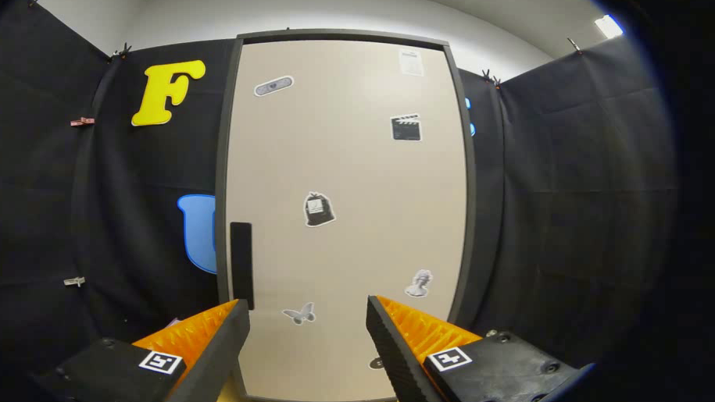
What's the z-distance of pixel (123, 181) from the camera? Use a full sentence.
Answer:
Along the camera's viewing axis, pixel (123, 181) is 60.0 centimetres out.
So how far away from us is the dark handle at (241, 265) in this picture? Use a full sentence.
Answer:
Seen from the camera, the dark handle at (241, 265) lies at a depth of 32.8 centimetres.
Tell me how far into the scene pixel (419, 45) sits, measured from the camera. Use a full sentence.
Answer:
The distance between the lens and pixel (419, 45) is 36.3 centimetres.
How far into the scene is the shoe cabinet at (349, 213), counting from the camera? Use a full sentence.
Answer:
The shoe cabinet at (349, 213) is at a depth of 34.9 centimetres.
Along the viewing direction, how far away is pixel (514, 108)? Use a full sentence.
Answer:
As far as I can tell, pixel (514, 108) is 90.8 centimetres from the camera.
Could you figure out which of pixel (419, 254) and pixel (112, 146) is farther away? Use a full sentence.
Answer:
Between pixel (419, 254) and pixel (112, 146), the greater distance from the camera belongs to pixel (112, 146).
